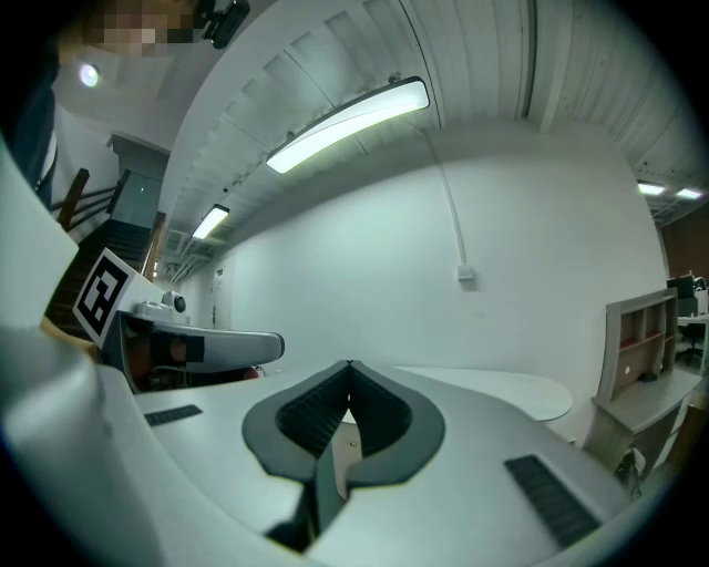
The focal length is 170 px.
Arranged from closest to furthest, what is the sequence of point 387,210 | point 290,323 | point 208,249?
point 387,210 → point 290,323 → point 208,249

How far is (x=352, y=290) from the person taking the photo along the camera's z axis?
4.272 feet

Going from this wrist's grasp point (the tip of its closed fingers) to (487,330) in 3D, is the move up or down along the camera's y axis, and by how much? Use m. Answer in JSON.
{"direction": "down", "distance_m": 0.239}

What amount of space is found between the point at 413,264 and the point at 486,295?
0.500m

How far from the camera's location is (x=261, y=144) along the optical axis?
1.203 m

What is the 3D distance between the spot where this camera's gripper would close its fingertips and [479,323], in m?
1.073

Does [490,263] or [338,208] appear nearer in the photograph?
[490,263]

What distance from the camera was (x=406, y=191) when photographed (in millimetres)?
1178

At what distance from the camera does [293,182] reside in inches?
71.12

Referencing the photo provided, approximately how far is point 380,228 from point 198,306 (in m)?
5.275

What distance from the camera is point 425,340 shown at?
38.93 inches

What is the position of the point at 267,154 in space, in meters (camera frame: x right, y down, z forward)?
(-0.855, -1.268, 1.334)

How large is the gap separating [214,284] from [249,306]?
188.8 centimetres

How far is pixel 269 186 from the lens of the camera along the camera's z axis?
1829 mm

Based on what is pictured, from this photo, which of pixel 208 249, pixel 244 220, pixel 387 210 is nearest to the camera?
pixel 387 210

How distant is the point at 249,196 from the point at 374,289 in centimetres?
213.6

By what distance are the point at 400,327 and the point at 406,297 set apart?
205 millimetres

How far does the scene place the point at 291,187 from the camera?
1.904m

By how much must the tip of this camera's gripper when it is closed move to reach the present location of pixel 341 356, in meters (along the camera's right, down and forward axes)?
(-0.084, 0.551, 1.171)

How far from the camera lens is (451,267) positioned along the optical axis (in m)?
0.966

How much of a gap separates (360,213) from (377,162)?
1.790 ft

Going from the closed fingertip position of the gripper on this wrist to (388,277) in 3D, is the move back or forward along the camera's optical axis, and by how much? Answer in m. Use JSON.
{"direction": "forward", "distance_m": 1.063}

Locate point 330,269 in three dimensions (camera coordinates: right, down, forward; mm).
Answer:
(-194, -98, 1437)

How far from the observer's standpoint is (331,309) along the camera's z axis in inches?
54.38

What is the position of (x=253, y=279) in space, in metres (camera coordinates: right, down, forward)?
(-1.377, -0.019, 2.113)

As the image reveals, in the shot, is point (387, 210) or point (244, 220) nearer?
point (387, 210)
